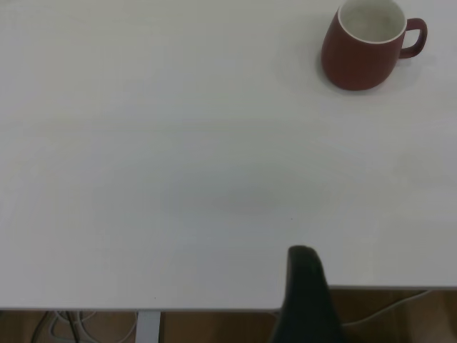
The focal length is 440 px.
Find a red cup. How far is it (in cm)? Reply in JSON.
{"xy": [362, 50], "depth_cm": 49.5}
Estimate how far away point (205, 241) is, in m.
0.474
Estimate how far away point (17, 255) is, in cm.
46.8
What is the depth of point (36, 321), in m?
1.316
